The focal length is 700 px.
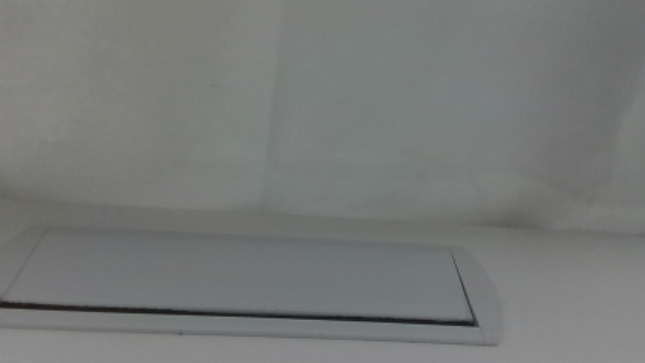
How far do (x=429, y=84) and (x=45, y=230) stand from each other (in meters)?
0.305

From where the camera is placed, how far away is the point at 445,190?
1.907 feet

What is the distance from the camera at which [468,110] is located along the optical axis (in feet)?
1.796

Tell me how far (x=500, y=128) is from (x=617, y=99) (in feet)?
0.313

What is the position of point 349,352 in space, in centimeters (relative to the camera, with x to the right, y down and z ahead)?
(1.6, 10.3, 42.2)

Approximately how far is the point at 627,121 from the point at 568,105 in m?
0.053

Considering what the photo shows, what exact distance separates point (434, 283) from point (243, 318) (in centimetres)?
13.9

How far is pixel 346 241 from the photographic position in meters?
0.542

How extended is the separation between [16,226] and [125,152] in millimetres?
94

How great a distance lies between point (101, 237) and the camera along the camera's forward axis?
520 millimetres

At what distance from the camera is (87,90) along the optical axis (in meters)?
0.532

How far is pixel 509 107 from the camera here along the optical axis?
0.547m

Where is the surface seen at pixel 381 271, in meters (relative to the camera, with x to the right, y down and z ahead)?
(0.043, 0.064, 0.503)

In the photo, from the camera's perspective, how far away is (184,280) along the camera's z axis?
477mm

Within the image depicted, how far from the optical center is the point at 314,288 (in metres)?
0.478

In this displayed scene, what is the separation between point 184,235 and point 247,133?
9.2cm

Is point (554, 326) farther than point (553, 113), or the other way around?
point (553, 113)

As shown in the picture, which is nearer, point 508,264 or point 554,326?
point 554,326

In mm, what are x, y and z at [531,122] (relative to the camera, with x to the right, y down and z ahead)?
(168, -47, 555)

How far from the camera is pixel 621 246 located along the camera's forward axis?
1.834 feet
